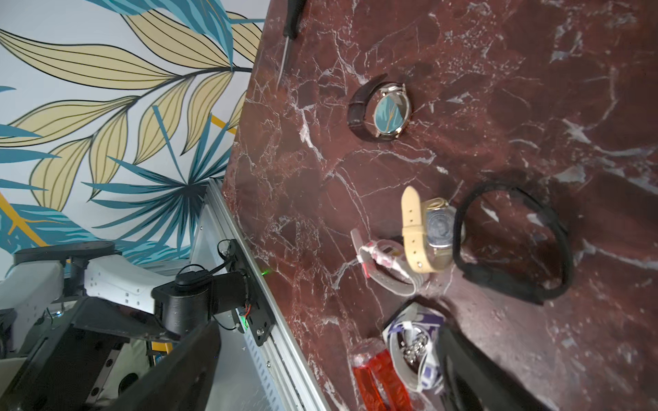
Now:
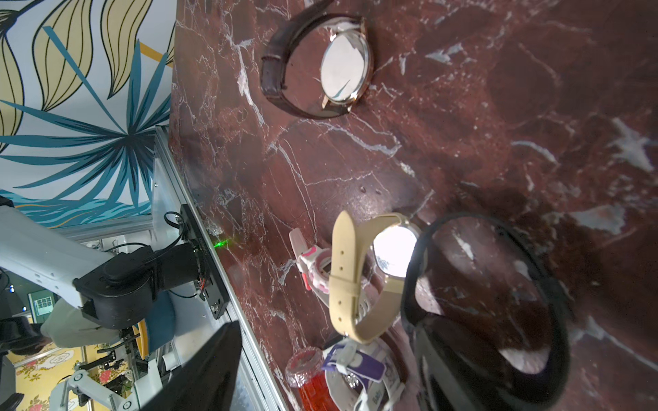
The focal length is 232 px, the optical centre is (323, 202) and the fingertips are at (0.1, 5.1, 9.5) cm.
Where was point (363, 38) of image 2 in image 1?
[404, 94]
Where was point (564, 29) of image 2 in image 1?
[525, 80]
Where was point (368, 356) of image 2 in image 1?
[428, 314]
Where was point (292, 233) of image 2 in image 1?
[352, 232]
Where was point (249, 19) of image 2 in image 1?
[313, 92]
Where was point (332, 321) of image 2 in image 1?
[408, 257]
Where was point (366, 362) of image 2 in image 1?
[427, 317]
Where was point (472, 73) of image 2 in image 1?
[477, 106]
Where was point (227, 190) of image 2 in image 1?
[282, 217]
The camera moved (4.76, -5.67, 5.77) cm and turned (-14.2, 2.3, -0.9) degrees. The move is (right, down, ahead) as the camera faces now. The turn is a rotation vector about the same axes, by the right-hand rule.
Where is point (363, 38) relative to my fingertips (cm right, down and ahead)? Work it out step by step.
Match in image 1: (404, 94)
Lens distortion: small
Without the rotation = (404, 94) rotated by (14.2, -2.3, 0.9) degrees = (409, 17)
Parallax in x = 409 − 363 = 46 px
Pixels from centre = 409 − 323 = 86 px
Depth = (focal length × move right − pixels from centre × move ahead) / parallax = (232 × 4.76 − 86 × 5.77) / 46 = (1104.32 − 496.22) / 46 = 608.1 / 46 = 13.2 cm
Right of the camera ≈ 2.3 cm
Down from the camera ≈ -8.7 cm
From the fingertips = (right, down, depth) − fingertips = (2.3, -8.7, 13.2) − (0.1, 5.1, 9.5) = (2.2, -13.8, 3.7) cm
Between the fingers? no
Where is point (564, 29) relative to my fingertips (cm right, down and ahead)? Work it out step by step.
Match in image 1: (525, 80)
Lens distortion: small, but non-square pixels can throw off triangulation
Depth ≈ 8.8 cm
Right of the camera ≈ 9.3 cm
Down from the camera ≈ -6.1 cm
From the fingertips = (right, down, depth) − fingertips = (9.3, -6.1, 8.8) − (0.1, 5.1, 9.5) = (9.2, -11.2, -0.7) cm
Between the fingers? no
